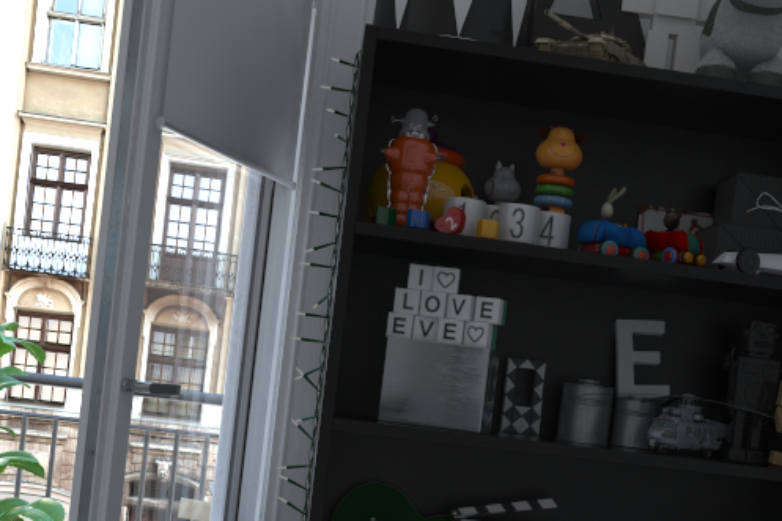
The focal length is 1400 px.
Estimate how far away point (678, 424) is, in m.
2.330
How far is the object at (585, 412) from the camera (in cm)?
247.9
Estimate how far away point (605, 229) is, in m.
2.276
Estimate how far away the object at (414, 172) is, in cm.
225.1
